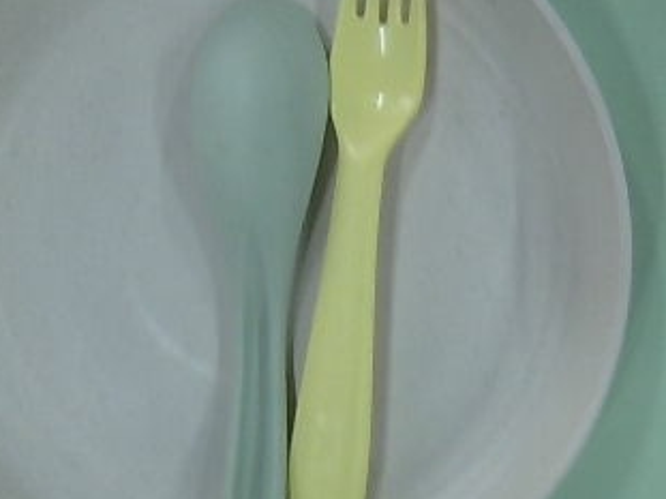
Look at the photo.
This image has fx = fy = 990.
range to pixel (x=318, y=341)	277 mm
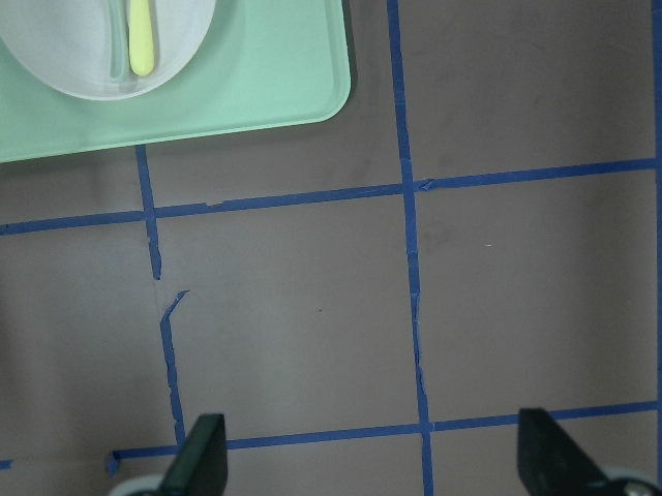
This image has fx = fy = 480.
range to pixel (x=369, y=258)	456 mm
